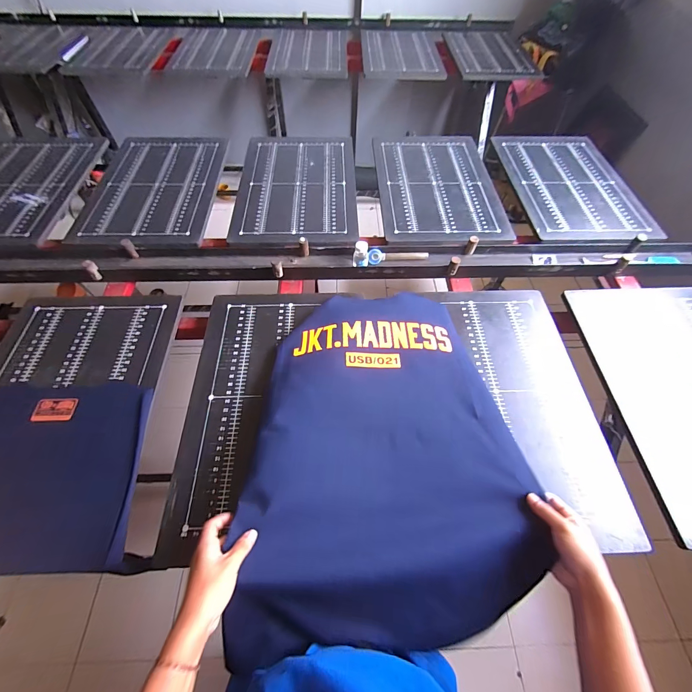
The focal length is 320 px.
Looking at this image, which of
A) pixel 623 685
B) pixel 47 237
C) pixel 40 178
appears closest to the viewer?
pixel 623 685

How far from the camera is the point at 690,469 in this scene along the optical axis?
78.1 cm

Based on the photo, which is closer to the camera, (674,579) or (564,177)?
(564,177)

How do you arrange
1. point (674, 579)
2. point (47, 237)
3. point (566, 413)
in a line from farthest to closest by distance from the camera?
point (674, 579) → point (47, 237) → point (566, 413)

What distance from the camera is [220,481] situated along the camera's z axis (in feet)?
2.037

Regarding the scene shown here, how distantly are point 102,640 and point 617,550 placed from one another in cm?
176.0

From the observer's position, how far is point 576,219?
3.501 feet

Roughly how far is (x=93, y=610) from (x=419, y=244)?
184.5 cm

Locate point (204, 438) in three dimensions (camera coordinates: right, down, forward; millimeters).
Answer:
(-297, 194, 668)

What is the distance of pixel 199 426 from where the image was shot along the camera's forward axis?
0.678 metres

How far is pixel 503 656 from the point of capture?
3.889 feet

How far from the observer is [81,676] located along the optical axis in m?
1.179

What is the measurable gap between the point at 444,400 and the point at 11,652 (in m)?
1.903

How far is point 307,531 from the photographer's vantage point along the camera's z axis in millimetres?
495

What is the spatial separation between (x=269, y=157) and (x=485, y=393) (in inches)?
45.76

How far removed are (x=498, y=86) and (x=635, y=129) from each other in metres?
0.879

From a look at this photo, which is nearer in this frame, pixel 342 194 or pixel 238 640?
pixel 238 640

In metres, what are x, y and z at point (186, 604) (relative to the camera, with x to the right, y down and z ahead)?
(-0.192, 0.313, 0.384)

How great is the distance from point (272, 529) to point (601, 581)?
17.45 inches

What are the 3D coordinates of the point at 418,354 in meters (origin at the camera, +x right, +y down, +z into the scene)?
(0.162, 0.020, 0.711)

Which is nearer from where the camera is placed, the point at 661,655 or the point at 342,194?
the point at 342,194

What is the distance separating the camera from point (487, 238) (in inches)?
38.69

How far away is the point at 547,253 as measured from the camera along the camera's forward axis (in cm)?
95.2
